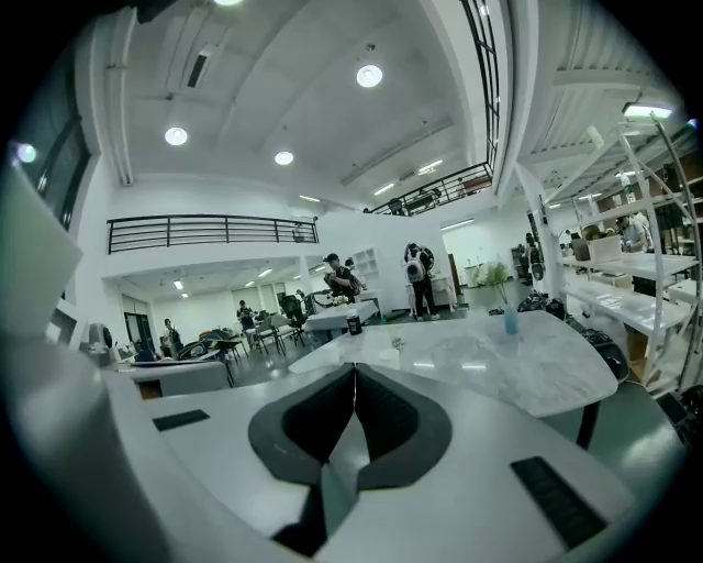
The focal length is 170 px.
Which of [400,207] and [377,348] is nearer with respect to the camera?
[377,348]

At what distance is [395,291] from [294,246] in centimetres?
340.8

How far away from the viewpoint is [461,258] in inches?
199.34

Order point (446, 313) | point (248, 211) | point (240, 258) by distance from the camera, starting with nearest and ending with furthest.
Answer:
point (446, 313) < point (240, 258) < point (248, 211)

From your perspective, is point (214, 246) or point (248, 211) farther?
point (248, 211)

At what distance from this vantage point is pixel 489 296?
3391mm

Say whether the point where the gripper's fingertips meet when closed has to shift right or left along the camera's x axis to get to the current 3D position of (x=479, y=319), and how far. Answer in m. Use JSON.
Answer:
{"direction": "right", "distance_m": 0.649}

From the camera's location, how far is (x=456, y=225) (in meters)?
5.042

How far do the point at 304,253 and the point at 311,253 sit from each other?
0.267 meters

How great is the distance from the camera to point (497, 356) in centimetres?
40.3

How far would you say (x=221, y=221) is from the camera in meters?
3.600

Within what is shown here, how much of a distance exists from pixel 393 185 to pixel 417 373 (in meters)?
9.163

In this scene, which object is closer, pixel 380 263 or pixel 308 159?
pixel 380 263

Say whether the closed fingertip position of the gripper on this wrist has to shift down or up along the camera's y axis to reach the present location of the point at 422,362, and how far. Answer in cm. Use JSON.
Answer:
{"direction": "down", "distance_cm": 22.5}

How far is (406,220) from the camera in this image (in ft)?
13.010

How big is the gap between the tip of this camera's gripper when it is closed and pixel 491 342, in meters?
0.660

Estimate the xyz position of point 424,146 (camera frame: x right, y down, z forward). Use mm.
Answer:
(2924, -5790, 5512)

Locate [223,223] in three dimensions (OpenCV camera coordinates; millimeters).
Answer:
(-3508, -1612, 3603)

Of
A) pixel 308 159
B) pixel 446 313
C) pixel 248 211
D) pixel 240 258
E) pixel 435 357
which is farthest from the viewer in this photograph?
pixel 308 159

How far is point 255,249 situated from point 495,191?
700.3cm

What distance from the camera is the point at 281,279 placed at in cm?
652.2

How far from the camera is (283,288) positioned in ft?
21.189

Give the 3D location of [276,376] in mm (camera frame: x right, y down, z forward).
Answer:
(-1204, 1412, 2206)

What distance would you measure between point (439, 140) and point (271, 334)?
8.941 m

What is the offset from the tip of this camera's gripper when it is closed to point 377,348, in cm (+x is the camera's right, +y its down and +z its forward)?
(11.3, 25.3, 65.5)

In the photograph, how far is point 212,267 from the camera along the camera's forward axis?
11.812ft

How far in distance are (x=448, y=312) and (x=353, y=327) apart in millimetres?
2919
